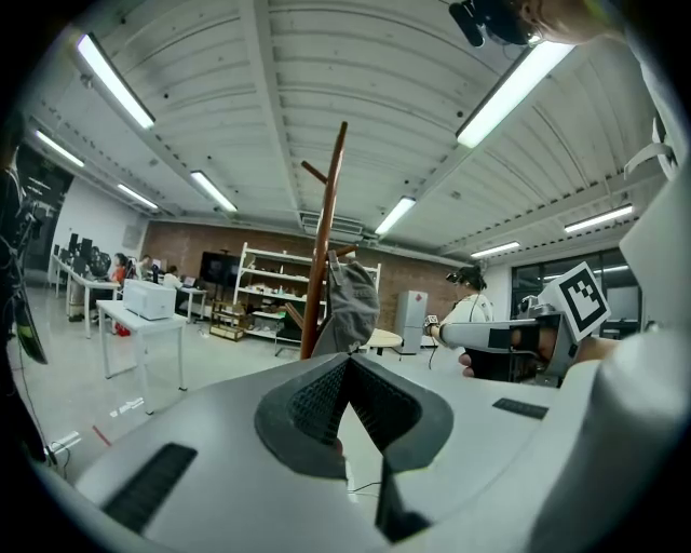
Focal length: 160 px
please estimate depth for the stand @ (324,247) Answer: 0.36 meters
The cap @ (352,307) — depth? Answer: 0.30 meters
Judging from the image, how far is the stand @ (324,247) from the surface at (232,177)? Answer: 2.98 meters
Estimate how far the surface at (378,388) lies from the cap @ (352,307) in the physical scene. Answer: 0.22 meters
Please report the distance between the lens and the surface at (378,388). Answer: 0.08 meters
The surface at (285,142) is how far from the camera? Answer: 1.47 meters
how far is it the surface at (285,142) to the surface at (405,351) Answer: 4.24 meters
